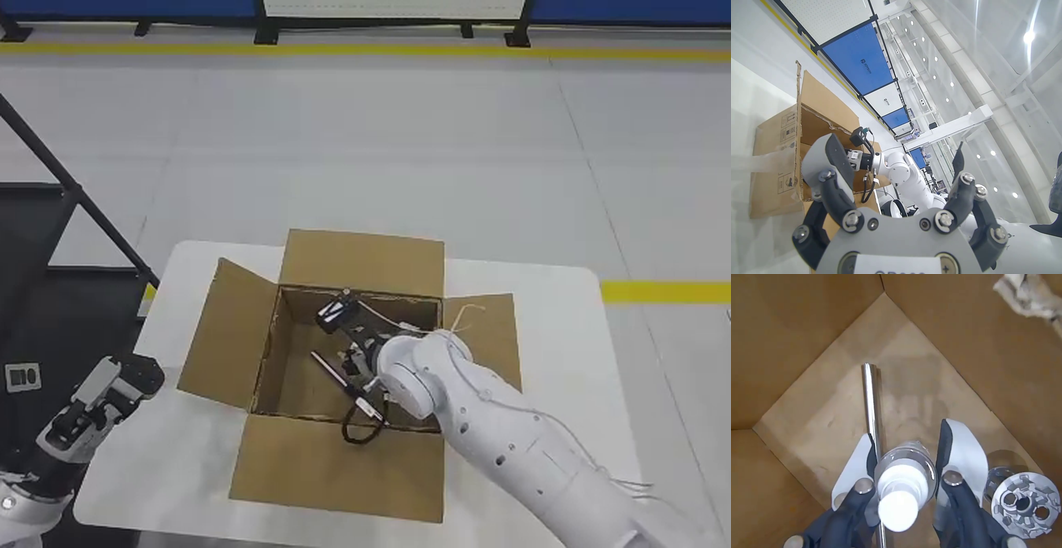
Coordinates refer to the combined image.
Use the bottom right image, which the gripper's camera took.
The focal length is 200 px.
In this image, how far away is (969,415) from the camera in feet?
0.696

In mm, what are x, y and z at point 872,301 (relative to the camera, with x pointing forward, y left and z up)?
(225, 28, 118)

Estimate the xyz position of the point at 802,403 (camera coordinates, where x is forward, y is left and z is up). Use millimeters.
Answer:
(235, 109, 6)

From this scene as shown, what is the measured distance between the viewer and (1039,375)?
0.342 feet

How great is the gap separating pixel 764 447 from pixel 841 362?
0.135 metres

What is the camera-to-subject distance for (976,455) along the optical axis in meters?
0.094

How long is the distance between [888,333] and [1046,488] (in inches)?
8.55

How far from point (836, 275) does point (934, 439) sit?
175mm

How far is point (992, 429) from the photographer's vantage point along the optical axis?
21.0cm

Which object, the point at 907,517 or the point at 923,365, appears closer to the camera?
the point at 907,517

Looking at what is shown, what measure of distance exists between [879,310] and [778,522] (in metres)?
0.237

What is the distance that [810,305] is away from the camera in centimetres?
17.1

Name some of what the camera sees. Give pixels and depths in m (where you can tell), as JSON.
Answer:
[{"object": "polished metal rod", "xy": [873, 394], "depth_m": 0.218}, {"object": "white-capped bottle", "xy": [899, 492], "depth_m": 0.070}, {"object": "flanged metal wheel", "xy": [1023, 502], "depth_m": 0.154}, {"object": "open cardboard box", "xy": [782, 293]}]

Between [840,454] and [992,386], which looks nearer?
[992,386]

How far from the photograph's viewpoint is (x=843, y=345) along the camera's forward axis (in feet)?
0.754

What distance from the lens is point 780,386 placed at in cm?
22.5

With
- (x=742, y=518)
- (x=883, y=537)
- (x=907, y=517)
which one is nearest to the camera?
(x=907, y=517)

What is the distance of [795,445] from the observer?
0.235m
